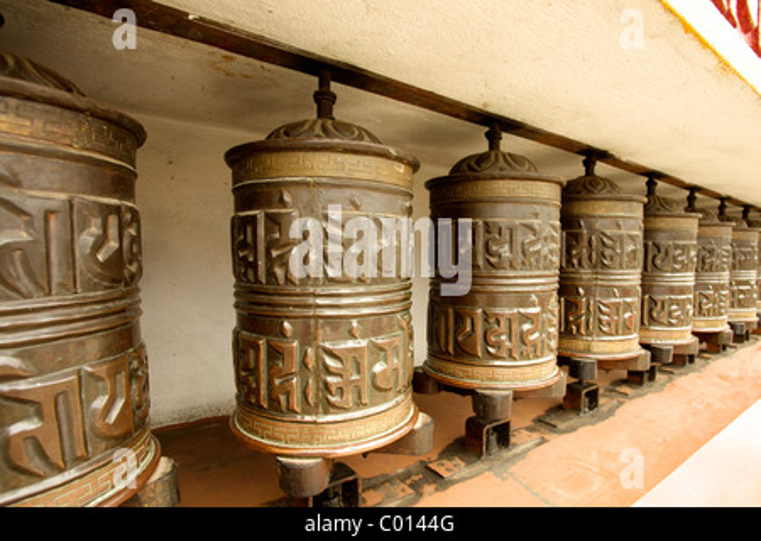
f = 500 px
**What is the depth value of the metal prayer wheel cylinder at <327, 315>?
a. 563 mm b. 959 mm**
a

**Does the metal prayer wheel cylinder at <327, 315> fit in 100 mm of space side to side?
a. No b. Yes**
a

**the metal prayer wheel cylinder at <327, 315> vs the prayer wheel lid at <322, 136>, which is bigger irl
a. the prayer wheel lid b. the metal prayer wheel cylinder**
b

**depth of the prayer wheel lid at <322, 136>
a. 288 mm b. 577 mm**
b

